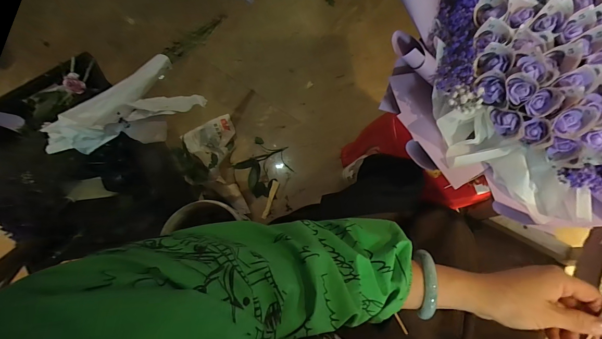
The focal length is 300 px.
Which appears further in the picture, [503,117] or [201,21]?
[201,21]

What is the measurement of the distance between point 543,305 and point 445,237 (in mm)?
267

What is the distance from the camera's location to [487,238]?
1129 mm

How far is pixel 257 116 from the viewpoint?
1.215 meters

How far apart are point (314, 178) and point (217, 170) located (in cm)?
37.3

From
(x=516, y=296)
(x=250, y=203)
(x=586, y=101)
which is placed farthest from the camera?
(x=250, y=203)

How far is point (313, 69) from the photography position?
1.267 metres

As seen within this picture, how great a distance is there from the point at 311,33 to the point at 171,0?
666 millimetres

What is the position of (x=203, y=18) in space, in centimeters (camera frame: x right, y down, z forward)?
(-44.2, -68.3, 137.1)

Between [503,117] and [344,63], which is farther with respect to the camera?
[344,63]

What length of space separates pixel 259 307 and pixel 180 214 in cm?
80.8

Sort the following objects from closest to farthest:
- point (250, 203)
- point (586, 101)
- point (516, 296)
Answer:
point (516, 296)
point (586, 101)
point (250, 203)

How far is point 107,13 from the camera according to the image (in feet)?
4.134

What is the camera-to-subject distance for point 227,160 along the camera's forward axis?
116.7 centimetres

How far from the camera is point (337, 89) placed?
125.5 centimetres

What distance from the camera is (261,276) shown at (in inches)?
7.92

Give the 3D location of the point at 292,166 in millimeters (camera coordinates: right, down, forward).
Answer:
(-32, -13, 1194)

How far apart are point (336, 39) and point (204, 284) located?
131.7 centimetres

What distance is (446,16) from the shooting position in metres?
0.433

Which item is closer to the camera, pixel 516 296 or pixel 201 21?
pixel 516 296

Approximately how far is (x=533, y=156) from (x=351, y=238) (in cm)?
37.7

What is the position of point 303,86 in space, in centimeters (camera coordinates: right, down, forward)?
(1.0, -34.3, 125.5)

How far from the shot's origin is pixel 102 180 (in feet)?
2.569
